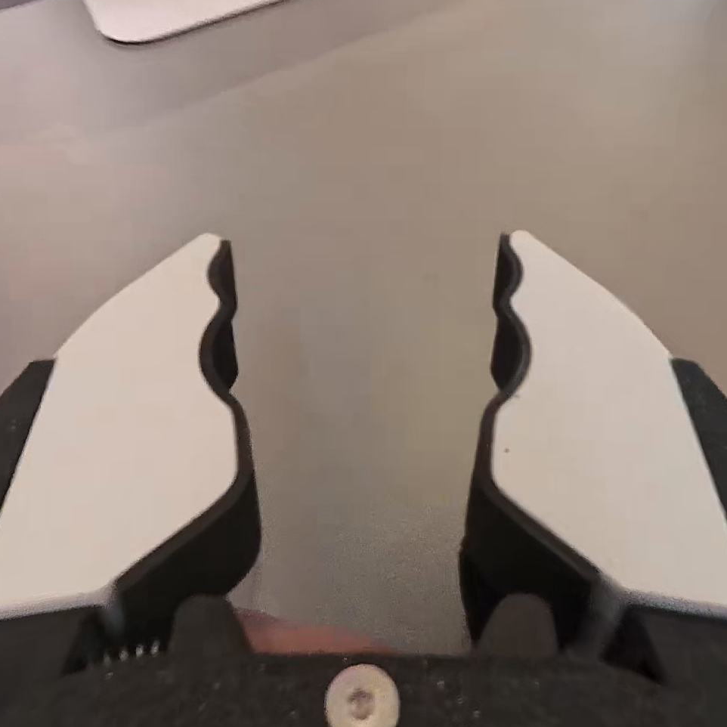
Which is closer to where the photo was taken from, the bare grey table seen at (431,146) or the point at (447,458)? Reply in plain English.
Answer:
Between the bare grey table seen at (431,146) and the point at (447,458), the one that comes first in depth is the point at (447,458).
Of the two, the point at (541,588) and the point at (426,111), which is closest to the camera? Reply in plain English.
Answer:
From the camera's viewpoint, the closer of the point at (541,588) and the point at (426,111) is the point at (541,588).
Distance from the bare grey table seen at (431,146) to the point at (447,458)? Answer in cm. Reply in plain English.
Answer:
The bare grey table seen at (431,146) lies at a distance from the point at (447,458) of about 14.1 cm.
